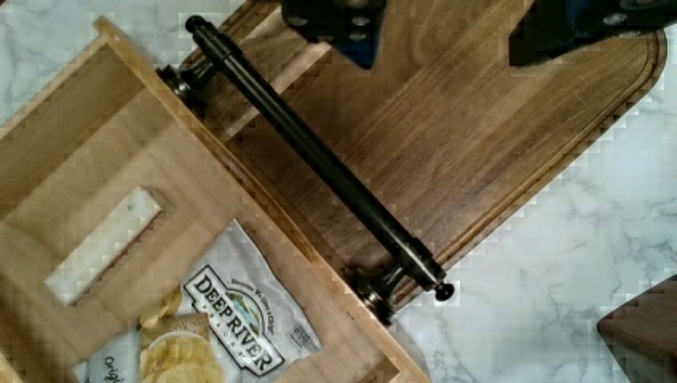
<question>20 cm — is the point at <141, 184> closer than that to the camera?</question>
<answer>no</answer>
<question>How far is the point at <232, 72> from me, looking through this camera? Use cm. Roughly is fine.</question>
<answer>I'd say 39 cm.</answer>
<question>In three-dimensional space, how far apart are the point at <149, 318> and the point at <110, 307>? Use cm. Roughly is fine.</question>
<answer>approx 6 cm</answer>
